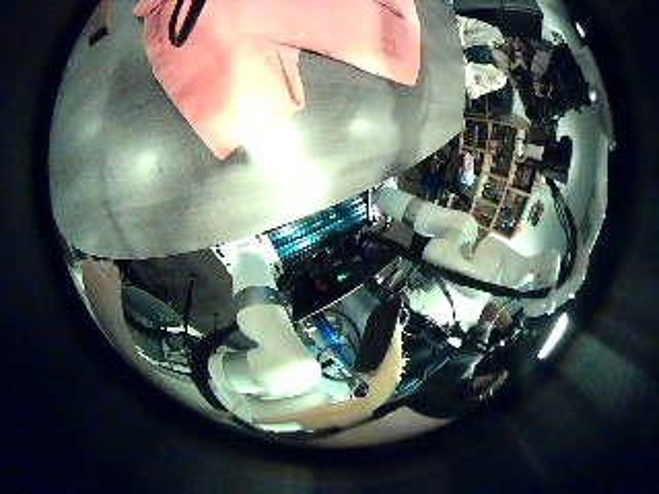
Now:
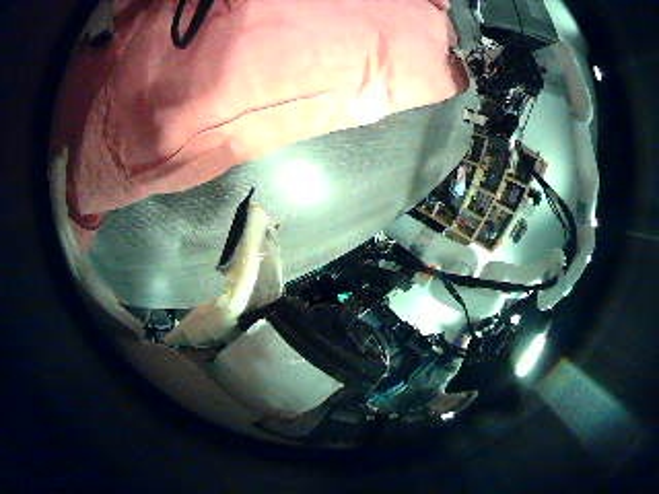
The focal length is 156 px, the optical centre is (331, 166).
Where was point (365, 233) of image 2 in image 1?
[340, 190]
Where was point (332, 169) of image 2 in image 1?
[291, 122]
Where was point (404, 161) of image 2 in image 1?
[364, 123]
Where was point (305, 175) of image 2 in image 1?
[271, 125]
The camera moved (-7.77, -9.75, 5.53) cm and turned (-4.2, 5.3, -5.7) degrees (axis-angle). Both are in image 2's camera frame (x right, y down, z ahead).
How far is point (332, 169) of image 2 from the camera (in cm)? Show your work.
In image 1: (291, 122)
Lens distortion: small
With the camera's turn undone = (291, 122) rotated by (4.2, -5.3, 5.7) degrees = (279, 103)
Disparity in y = 103 - 169 = -66 px
Pixels from centre = 103 - 166 = -63 px
Depth = (focal length * move down - pixels from centre * move ahead) / disparity = (156 * (-9.75) - (-63) * 5.53) / (-66) = (-1521 - (-348.39)) / (-66) = -1172.61 / (-66) = 17.8 cm
